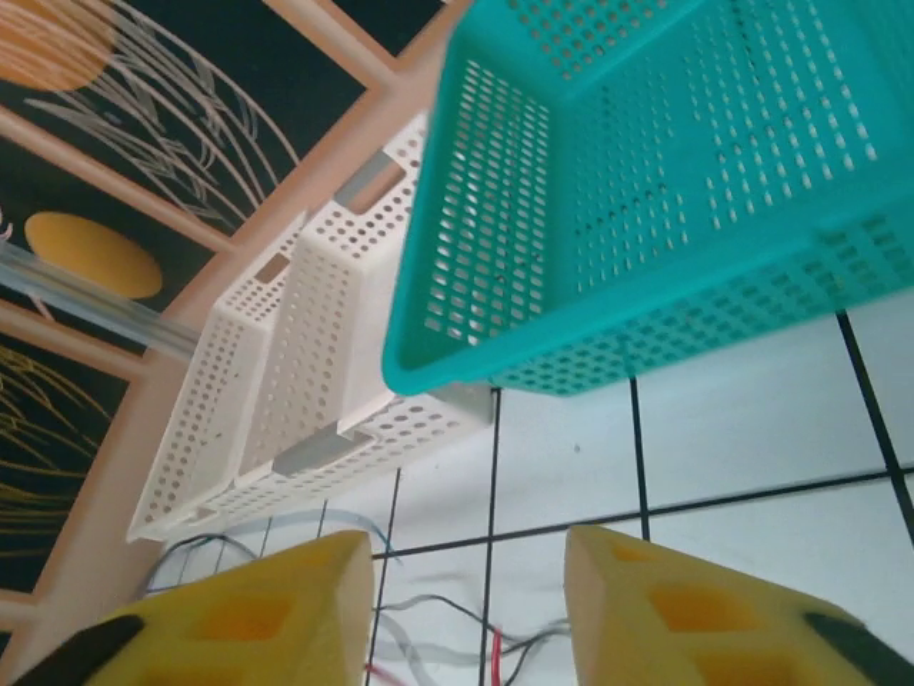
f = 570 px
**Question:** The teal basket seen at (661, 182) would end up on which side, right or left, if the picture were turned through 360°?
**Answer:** right

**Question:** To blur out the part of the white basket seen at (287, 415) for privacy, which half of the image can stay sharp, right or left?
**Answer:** right

